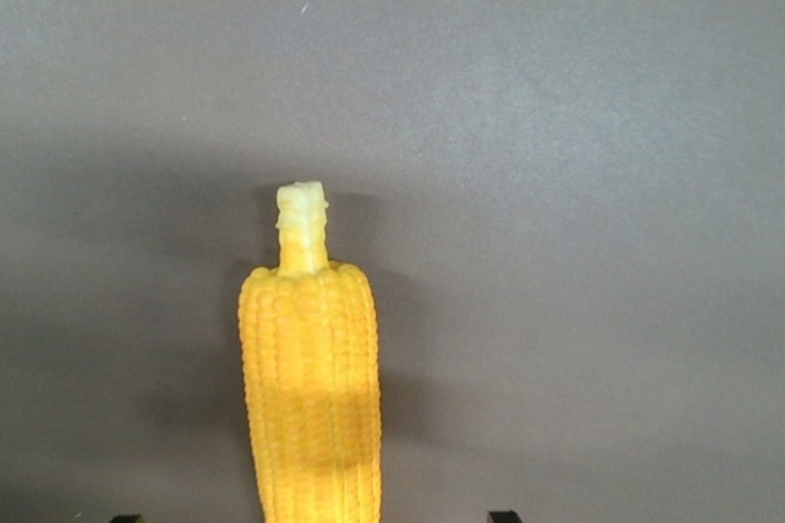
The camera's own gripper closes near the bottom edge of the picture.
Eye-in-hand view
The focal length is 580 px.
**Question:** How far forward of the tool tip is the corn at pixel (310, 414), along the tool axis?
**Answer:** Roughly 35mm

**Question:** To point the jaws dead-on at the corn at pixel (310, 414), how much should they move horizontally and vertically in the gripper's own frame?
**Answer:** Left 5mm, up 20mm

